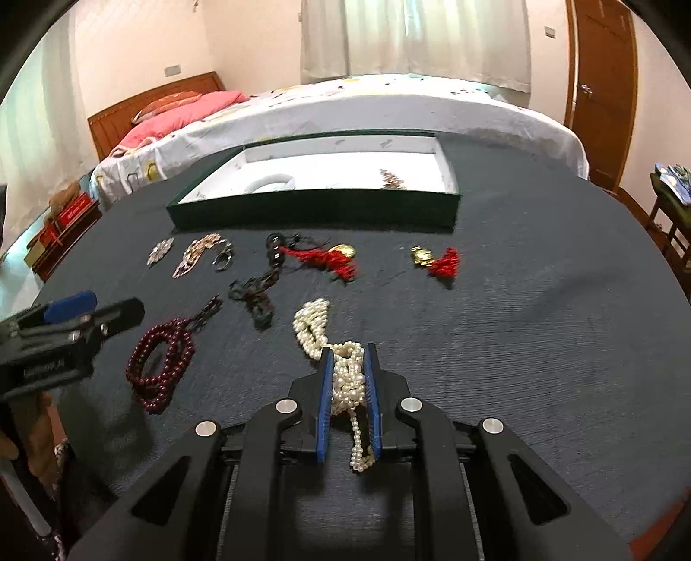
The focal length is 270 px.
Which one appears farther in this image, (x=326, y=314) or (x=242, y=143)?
(x=242, y=143)

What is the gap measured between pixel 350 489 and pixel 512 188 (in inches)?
13.98

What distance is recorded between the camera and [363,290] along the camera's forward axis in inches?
7.10

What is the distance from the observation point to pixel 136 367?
0.142 meters

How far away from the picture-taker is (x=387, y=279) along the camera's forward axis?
0.606 ft

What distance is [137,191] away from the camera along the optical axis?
481mm

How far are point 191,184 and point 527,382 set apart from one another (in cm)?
41.4

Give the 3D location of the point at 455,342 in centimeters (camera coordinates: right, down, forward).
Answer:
(6.2, 3.1, 14.4)

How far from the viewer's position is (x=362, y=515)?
8.6cm

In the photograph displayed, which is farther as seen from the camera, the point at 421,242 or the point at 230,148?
the point at 230,148

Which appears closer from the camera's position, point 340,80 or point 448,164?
point 448,164

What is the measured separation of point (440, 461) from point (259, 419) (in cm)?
5.1

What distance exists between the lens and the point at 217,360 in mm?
151

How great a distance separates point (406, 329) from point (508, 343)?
0.215 ft

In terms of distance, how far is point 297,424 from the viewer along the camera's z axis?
0.071 metres

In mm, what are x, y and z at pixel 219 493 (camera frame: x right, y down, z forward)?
(-35, 54, 49)

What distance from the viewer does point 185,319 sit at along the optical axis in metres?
0.165
